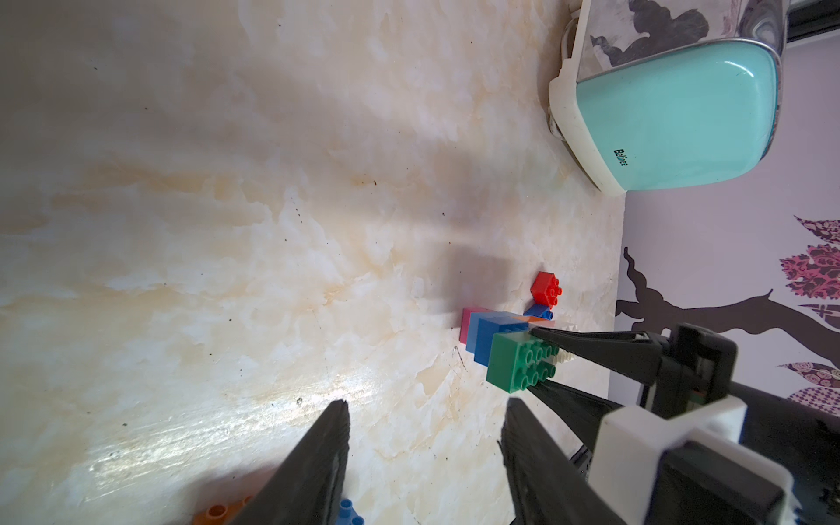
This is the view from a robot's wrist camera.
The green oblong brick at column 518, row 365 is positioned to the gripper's right.
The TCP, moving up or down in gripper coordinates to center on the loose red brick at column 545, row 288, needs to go 4.4 inches down.
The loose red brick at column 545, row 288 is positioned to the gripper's right.
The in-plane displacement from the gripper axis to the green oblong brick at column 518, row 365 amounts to 2.5 inches right and 2.6 inches down.
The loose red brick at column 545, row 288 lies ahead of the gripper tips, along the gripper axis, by 9.5 inches.
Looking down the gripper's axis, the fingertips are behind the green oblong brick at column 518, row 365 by 3.3 inches.
